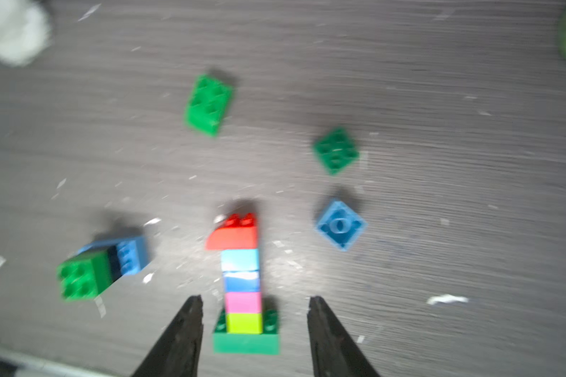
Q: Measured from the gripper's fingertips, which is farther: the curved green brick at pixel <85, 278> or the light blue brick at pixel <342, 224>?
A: the curved green brick
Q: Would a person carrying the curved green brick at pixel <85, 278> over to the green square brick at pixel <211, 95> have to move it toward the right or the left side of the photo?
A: right
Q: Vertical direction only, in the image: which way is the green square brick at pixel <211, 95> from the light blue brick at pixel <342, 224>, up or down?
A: up
